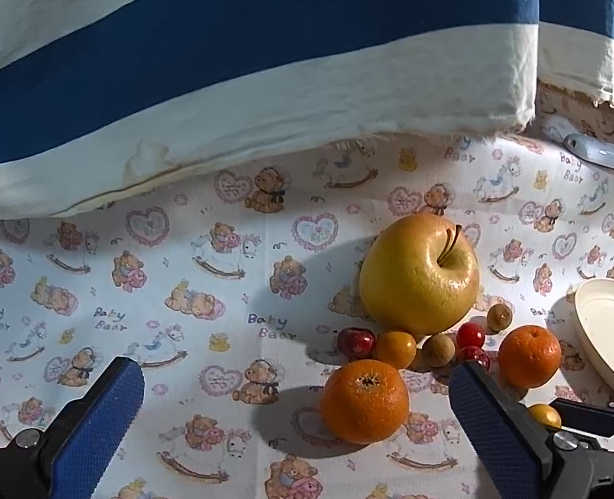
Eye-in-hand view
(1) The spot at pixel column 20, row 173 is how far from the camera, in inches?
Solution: That's 6.2 inches.
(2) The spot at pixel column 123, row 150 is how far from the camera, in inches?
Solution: That's 6.8 inches.
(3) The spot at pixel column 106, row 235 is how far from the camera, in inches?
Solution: That's 10.1 inches.
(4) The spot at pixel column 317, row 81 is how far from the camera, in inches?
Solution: That's 6.5 inches.
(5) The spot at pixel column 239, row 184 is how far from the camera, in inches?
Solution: That's 10.2 inches.
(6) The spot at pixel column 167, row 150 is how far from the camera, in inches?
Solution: That's 6.9 inches.
